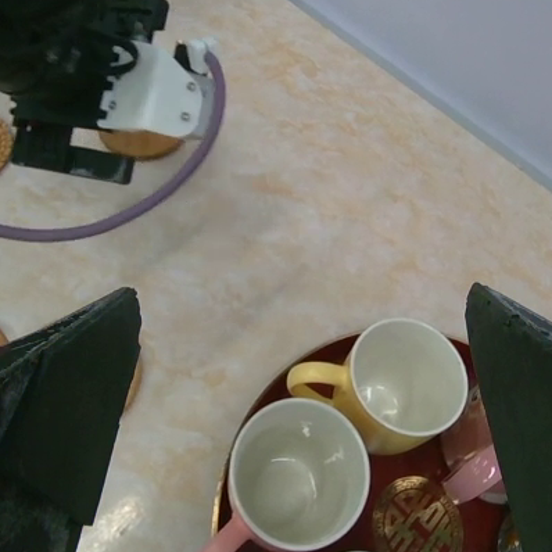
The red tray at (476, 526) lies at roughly 40.9 centimetres from the camera.
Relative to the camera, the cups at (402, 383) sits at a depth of 42.7 centimetres.
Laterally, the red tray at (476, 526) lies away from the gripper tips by 12.3 centimetres to the right.
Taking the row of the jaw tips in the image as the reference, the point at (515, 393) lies below it.
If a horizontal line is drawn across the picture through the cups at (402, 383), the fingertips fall above it.
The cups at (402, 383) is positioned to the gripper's right.
